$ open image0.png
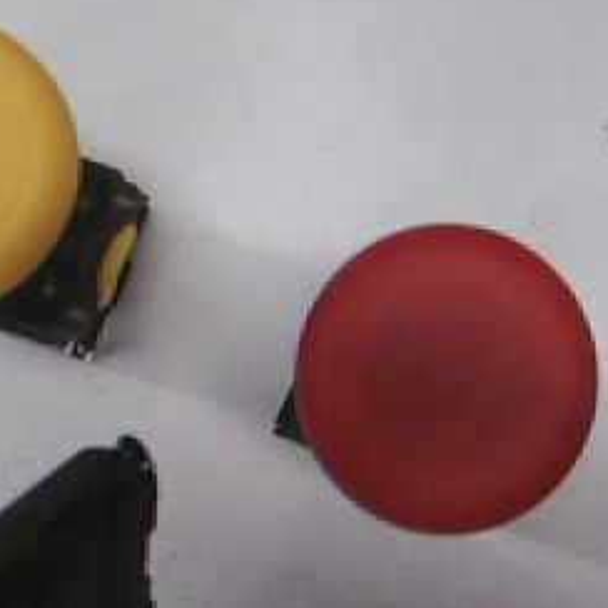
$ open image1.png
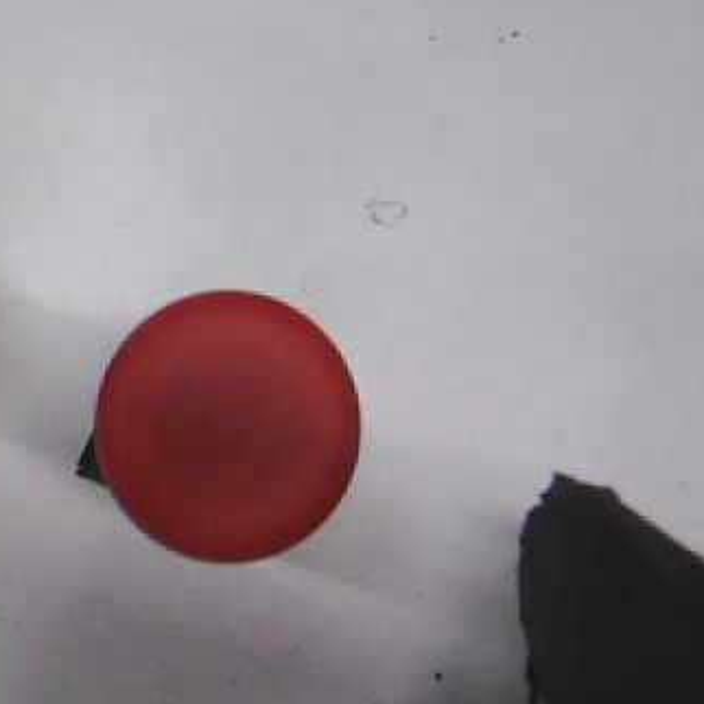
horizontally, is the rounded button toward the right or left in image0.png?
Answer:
right
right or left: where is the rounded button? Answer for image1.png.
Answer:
left
